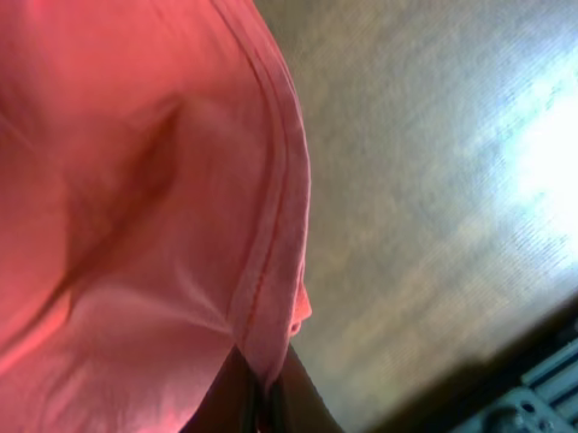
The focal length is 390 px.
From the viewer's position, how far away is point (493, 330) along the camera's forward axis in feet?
0.925

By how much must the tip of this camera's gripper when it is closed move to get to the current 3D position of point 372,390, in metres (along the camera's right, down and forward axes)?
(0.070, 0.098, 0.208)

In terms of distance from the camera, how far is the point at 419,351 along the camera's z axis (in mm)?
290

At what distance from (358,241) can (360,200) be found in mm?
29

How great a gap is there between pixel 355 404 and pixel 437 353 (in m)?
0.075

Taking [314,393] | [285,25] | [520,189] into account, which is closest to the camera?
[314,393]

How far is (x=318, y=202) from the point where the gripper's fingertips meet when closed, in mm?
177

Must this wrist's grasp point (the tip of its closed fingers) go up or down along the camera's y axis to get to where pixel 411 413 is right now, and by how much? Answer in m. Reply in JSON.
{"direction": "down", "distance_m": 0.116}

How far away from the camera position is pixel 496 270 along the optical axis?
10.63 inches

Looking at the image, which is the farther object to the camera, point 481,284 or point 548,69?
point 481,284

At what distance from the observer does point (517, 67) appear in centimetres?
23.5

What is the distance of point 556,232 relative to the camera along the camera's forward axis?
26.1 cm

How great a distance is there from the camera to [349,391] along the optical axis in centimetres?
30.3

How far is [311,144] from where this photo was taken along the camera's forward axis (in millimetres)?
253

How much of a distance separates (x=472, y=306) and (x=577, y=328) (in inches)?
2.50

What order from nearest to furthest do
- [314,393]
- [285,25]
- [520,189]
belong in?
[314,393] < [285,25] < [520,189]

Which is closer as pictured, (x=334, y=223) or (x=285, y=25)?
(x=285, y=25)

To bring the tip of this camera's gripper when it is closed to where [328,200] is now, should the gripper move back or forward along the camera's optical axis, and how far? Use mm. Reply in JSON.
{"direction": "forward", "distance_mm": 168}

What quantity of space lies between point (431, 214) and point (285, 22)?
15.2 cm

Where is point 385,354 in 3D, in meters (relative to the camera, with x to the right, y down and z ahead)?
(0.071, 0.101, 0.293)

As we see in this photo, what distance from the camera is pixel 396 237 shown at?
0.879ft

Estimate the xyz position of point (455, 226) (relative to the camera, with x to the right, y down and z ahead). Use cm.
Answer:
(10.9, 0.7, 26.4)

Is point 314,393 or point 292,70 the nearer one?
point 314,393

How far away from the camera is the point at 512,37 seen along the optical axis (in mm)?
231

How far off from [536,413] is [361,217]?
0.169 m

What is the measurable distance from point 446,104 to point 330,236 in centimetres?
10.9

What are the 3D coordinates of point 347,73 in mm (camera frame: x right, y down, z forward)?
(35, -87, 241)
